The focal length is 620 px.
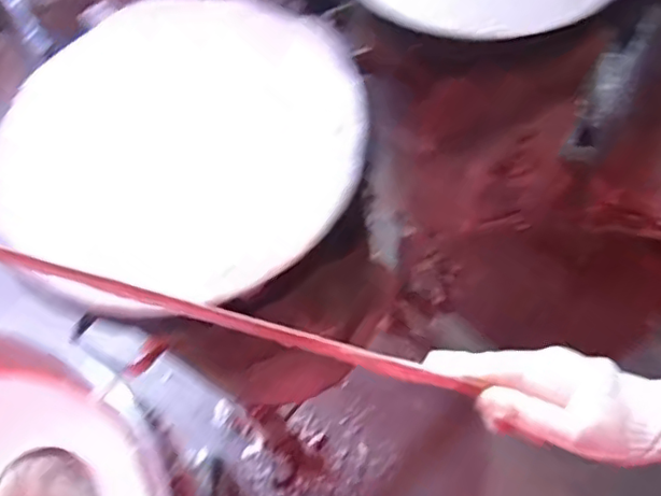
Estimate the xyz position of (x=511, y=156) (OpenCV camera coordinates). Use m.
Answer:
(0.284, -0.143, 0.944)

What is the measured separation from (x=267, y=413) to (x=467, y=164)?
0.522 meters

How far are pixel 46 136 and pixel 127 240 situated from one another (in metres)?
0.151

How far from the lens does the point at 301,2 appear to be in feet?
4.336

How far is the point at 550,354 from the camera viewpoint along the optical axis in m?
0.426

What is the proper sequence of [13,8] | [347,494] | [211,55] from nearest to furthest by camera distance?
[211,55], [347,494], [13,8]

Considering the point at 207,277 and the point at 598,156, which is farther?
the point at 598,156

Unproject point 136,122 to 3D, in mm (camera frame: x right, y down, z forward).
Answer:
(-210, -138, 695)

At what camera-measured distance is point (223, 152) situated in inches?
26.75

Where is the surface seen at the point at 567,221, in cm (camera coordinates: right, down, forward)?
(54.4, -6.2, 137.4)

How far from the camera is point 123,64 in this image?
69.3 centimetres

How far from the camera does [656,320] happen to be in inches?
55.94

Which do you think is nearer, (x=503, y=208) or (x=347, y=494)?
(x=503, y=208)

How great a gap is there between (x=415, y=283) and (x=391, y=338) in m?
0.147

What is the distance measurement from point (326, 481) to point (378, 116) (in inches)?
30.69

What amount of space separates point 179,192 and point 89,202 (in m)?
0.091

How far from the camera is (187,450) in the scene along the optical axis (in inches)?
50.27

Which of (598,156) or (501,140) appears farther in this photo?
(598,156)

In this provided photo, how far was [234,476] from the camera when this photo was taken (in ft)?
4.242

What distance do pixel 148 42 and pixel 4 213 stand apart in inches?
9.15

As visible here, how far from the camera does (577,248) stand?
1399mm

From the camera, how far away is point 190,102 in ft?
2.268

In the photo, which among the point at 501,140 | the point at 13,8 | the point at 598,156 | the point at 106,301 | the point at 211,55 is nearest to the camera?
the point at 106,301
